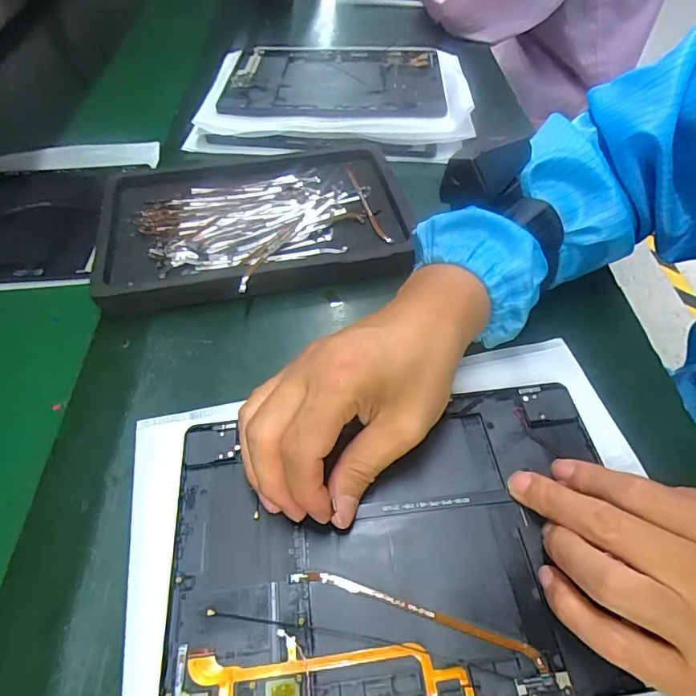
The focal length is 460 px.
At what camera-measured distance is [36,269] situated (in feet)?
1.24

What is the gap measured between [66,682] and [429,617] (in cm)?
16.7

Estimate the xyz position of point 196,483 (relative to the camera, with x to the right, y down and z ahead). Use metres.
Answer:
(-0.086, 0.077, 0.261)

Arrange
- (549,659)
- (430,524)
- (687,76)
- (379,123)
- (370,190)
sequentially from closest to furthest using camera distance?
(549,659), (430,524), (687,76), (370,190), (379,123)

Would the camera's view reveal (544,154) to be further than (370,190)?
No

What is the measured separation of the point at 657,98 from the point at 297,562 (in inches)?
13.35

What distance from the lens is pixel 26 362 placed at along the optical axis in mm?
347

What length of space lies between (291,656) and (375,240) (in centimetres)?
27.8

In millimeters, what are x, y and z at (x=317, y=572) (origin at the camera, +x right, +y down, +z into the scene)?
(-15, 113, 231)

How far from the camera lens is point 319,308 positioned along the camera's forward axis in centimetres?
34.2

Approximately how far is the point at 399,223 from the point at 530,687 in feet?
1.00

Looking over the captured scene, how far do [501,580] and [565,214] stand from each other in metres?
0.23

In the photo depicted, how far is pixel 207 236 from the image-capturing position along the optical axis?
0.36m

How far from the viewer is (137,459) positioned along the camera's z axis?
0.27 meters

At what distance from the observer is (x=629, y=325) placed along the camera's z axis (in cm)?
33.1

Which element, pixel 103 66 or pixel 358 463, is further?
pixel 103 66

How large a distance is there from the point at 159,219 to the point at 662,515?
38.5 centimetres

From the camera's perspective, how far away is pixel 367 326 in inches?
9.58

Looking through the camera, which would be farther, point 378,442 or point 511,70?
point 511,70

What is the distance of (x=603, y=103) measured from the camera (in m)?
0.32

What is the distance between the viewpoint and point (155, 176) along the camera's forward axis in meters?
0.40

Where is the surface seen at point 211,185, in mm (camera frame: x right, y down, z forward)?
(-121, -144, 409)

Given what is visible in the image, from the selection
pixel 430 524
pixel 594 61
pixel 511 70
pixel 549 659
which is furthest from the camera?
pixel 511 70
